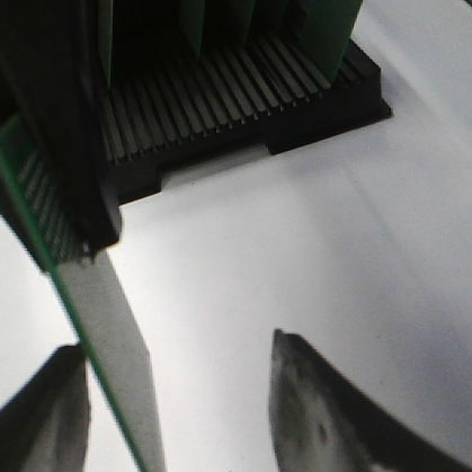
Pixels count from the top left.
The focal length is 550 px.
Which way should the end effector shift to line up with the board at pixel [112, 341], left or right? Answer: left
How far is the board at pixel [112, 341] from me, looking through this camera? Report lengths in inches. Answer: approx. 4 inches
